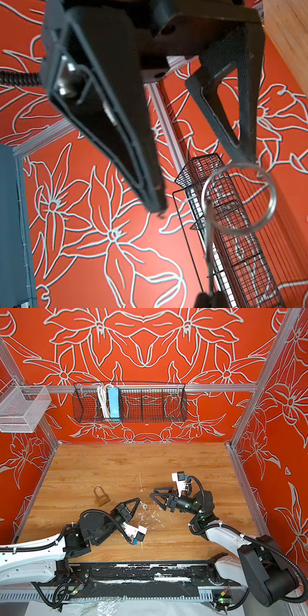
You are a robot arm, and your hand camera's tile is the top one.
Is it the case that point x=294, y=219 is closer to the camera than point x=62, y=262? (yes/no) Yes.
For this image, is point x=83, y=206 less than 48 inches away from the camera? (yes/no) Yes.
Depth estimate for point x=231, y=302, please. (Unit: inches) Answer in a sentence. It's 22.3 inches away.
Compute the depth difference, point x=31, y=236 minus point x=130, y=40. (Unit: inches) Tell me briefly. About 32.0 inches.
Find the depth of point x=218, y=14. (Unit: inches) Tell me briefly. Depth: 4.9 inches.
Straight-line distance, point x=31, y=236 to point x=130, y=40, in inches? Tell me briefly. About 37.0 inches, straight-line.
